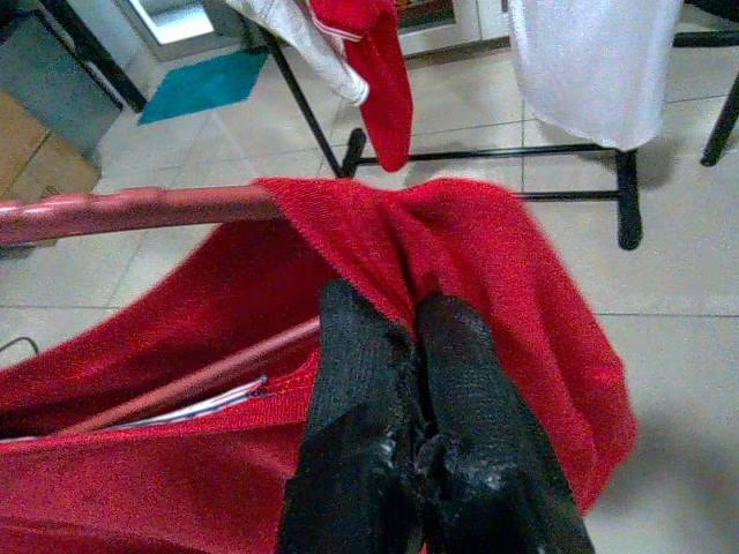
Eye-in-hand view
How far is the surface at 723,129 from me, looking through this camera? In centimetres, please. Reply in plain English.
The camera is 81.2 centimetres from the surface at 723,129.
Tell me which of the surface at 79,218 and the surface at 655,313 sits nearer to the lens. Reply in plain English.
The surface at 79,218 is nearer.
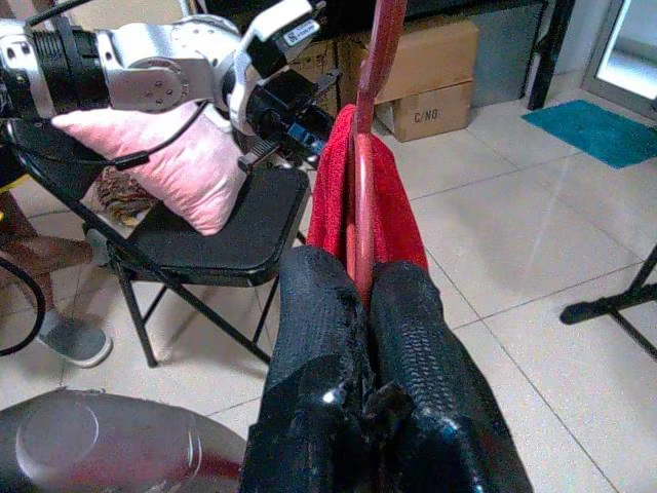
How far is the surface at 206,77 from me, looking through this camera? In centimetres, please. Reply in plain English.
The camera is 33.8 centimetres from the surface at 206,77.
Tell me which of the surface at 248,258 and the surface at 295,92 sits nearer to the lens. Reply in plain English.
The surface at 295,92 is nearer.
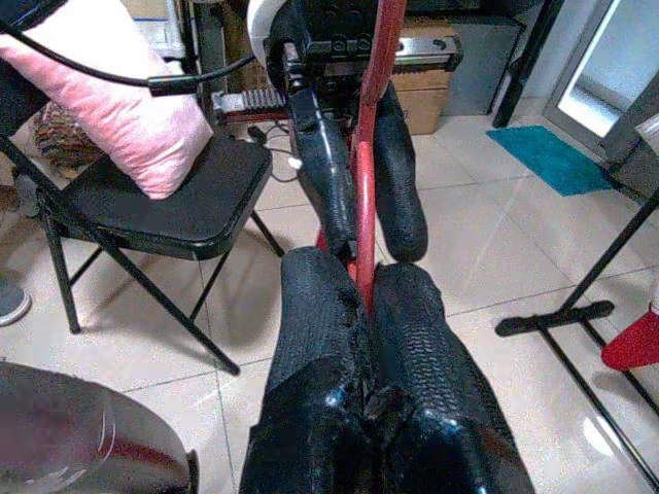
How far is the surface at 565,300 from me, looking through this camera? In centimetres, please. Reply in plain English.
The camera is 116.7 centimetres from the surface at 565,300.
Tell me which of the surface at 247,99 and the surface at 211,312 sits nearer to the lens. Reply in plain English.
The surface at 247,99 is nearer.
